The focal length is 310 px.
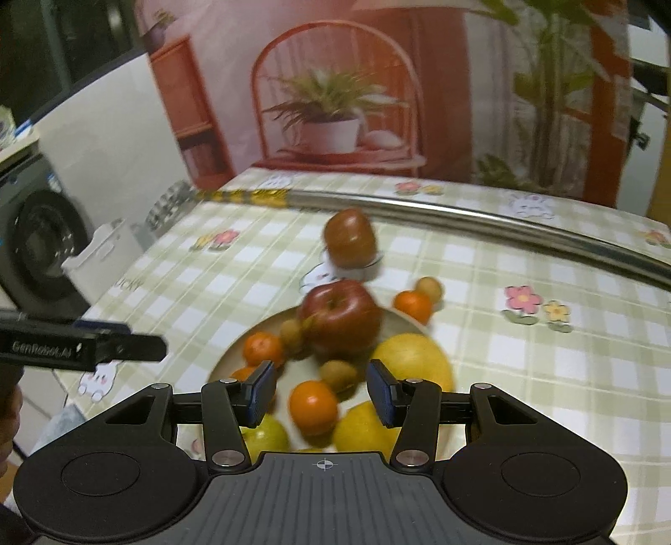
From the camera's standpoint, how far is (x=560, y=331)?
9.23 inches

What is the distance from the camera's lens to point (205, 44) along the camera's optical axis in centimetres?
57.7

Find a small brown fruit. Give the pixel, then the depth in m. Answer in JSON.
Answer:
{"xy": [430, 288], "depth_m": 0.283}

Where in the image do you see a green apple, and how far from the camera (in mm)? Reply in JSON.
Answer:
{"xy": [265, 436], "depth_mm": 181}

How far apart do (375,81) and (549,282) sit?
0.54 metres

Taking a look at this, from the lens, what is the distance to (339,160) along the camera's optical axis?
73.6cm

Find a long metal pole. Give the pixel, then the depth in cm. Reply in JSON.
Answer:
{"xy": [461, 218], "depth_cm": 35.5}

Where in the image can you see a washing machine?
[38,247]

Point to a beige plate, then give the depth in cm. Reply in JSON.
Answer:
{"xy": [224, 356], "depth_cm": 26.4}

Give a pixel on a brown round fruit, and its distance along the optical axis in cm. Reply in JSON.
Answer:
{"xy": [350, 238], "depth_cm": 32.1}

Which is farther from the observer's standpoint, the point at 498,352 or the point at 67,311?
the point at 67,311

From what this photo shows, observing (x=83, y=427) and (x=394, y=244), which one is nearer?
(x=83, y=427)

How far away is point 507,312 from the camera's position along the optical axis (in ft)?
0.88

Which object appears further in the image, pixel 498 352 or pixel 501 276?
pixel 501 276

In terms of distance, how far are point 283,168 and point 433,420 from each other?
2.755 feet

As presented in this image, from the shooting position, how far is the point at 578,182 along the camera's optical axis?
495mm

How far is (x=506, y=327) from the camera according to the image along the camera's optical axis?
256 millimetres

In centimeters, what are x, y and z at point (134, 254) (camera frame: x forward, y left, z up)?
(114.2, 78.5, 16.2)

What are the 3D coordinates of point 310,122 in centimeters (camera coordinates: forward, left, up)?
(68.4, 3.0, 41.4)

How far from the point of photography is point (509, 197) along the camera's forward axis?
418mm

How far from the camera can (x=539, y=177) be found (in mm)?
548

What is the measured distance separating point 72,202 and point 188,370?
58.76 inches

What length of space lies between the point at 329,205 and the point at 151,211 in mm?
511
